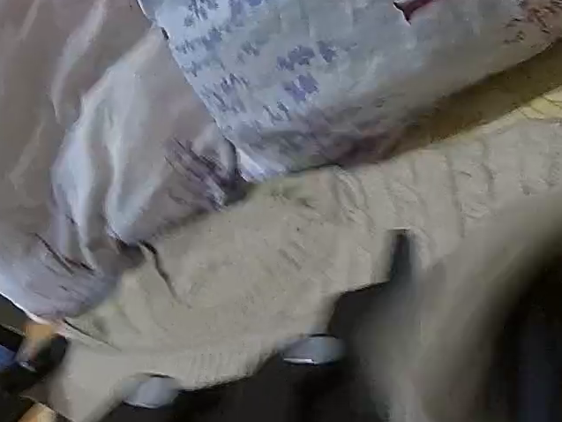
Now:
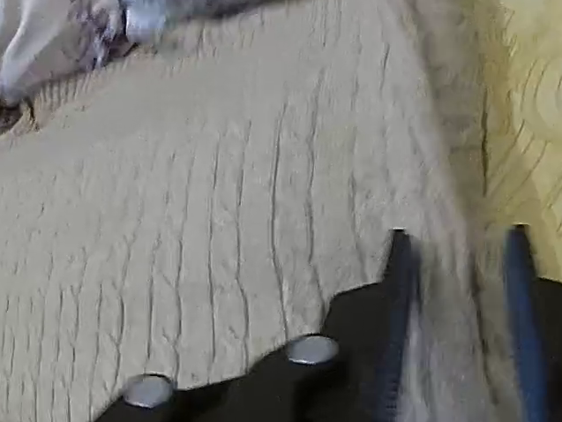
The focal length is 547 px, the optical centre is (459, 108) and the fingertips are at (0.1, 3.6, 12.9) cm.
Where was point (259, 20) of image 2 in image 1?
[408, 165]
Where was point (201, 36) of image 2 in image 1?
[338, 194]
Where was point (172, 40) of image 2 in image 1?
[300, 196]
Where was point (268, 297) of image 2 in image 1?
out of view
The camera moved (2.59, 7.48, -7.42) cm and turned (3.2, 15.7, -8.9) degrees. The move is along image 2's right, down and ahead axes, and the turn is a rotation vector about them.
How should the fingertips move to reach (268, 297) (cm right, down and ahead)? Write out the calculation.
In image 1: out of view, so can't triangulate
Depth ≈ 13.6 cm
Right of the camera ≈ -5.2 cm
Down from the camera ≈ 5.1 cm
From the fingertips = (right, down, depth) − fingertips = (-5.2, 5.1, 13.6) − (0.1, 3.6, 12.9) = (-5.3, 1.5, 0.7) cm
Is that point where the fingertips would close? no
